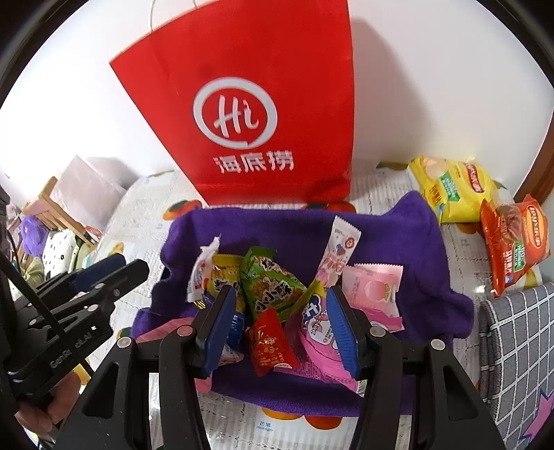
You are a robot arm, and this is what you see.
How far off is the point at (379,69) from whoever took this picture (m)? Roughly 0.199 meters
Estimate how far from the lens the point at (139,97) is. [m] Roughly 0.152 meters
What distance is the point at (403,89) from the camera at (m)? Roughly 0.211 meters
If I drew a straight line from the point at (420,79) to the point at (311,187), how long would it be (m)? Roughly 0.235 meters
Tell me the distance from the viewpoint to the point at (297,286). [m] Roughly 0.196 meters
